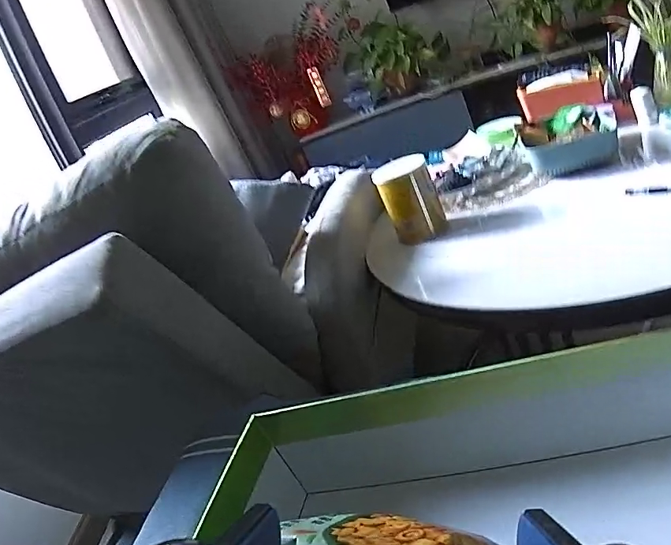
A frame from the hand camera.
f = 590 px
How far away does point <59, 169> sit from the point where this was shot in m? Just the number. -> 1.74
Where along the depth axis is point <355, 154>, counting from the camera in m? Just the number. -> 2.31
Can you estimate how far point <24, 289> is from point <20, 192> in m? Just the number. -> 1.29
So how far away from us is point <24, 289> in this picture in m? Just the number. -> 0.49
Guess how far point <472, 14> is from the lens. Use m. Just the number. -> 2.19
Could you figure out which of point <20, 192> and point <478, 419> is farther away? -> point <20, 192>
